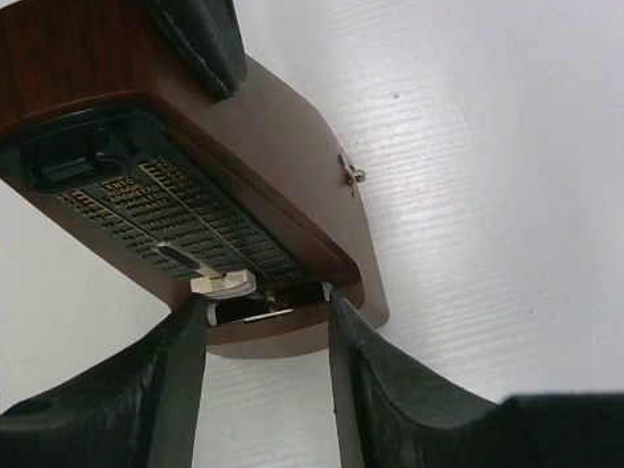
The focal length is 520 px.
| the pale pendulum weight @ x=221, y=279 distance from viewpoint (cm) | 17 |
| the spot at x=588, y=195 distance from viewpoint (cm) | 26 |
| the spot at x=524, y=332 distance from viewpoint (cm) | 25 |
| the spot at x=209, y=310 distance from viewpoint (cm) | 20 |
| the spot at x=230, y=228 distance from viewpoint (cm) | 14 |
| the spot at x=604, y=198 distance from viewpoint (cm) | 26 |
